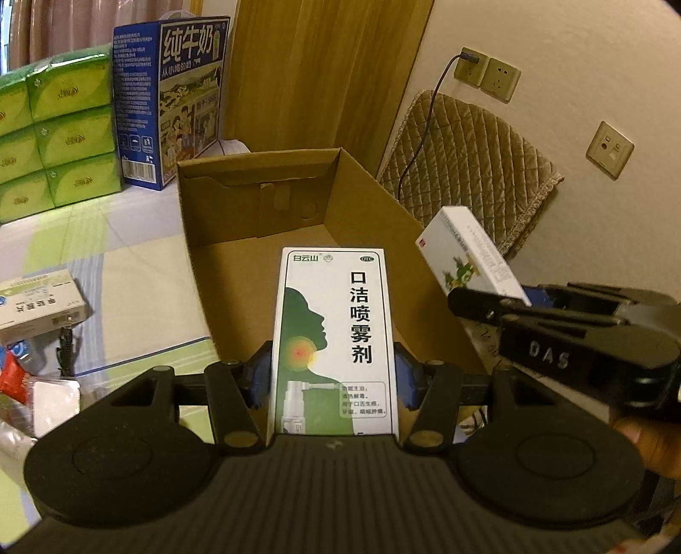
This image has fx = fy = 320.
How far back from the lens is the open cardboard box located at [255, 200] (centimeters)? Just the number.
38.3
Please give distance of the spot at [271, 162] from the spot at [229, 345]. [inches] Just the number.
8.3
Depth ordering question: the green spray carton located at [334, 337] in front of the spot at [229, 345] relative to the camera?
Yes.
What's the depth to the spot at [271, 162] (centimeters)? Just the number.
35.2
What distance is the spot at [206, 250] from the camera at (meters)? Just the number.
0.392
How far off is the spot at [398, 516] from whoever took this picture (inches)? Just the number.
1.6
